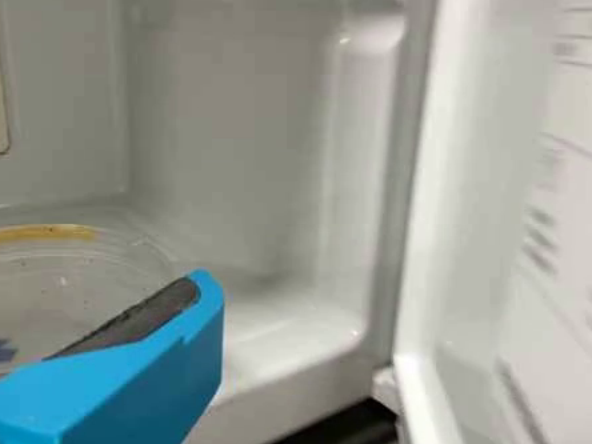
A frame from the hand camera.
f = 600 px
Point (x=103, y=10) or point (x=311, y=398), which one's closer? Tell me briefly.
Answer: Weighing point (x=311, y=398) against point (x=103, y=10) for camera distance, the nearer is point (x=311, y=398).
